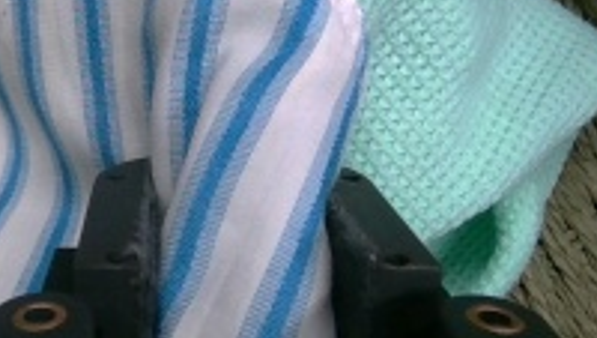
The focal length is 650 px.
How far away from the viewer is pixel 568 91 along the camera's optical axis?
0.12 meters

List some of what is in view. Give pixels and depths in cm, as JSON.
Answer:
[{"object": "mint green waffle cloth", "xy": [461, 55], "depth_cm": 10.9}]

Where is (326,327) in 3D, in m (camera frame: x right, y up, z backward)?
(0.003, -0.020, -0.084)

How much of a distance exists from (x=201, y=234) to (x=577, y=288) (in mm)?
118

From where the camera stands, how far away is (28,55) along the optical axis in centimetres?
9.6

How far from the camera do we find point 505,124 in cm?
11.4

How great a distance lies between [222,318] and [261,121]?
0.083 feet

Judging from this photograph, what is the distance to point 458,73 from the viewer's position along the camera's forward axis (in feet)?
0.36

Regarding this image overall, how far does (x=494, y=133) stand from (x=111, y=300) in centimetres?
7.0

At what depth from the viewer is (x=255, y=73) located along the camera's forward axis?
0.09 metres

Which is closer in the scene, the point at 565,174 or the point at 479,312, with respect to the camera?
the point at 479,312

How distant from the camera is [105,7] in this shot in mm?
93

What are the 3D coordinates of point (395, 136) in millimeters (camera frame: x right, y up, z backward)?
(14, 5, -106)

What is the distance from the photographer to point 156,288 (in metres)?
0.08

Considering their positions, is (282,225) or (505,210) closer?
(282,225)

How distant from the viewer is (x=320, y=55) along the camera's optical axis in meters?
0.09

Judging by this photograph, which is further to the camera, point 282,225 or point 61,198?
point 61,198

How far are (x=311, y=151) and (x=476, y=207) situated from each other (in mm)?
37
